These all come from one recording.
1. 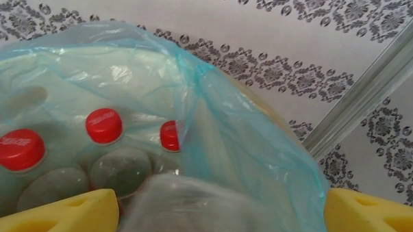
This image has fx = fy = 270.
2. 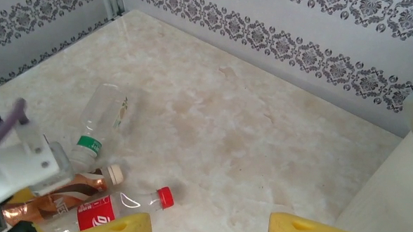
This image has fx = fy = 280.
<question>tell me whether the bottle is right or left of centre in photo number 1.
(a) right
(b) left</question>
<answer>(b) left</answer>
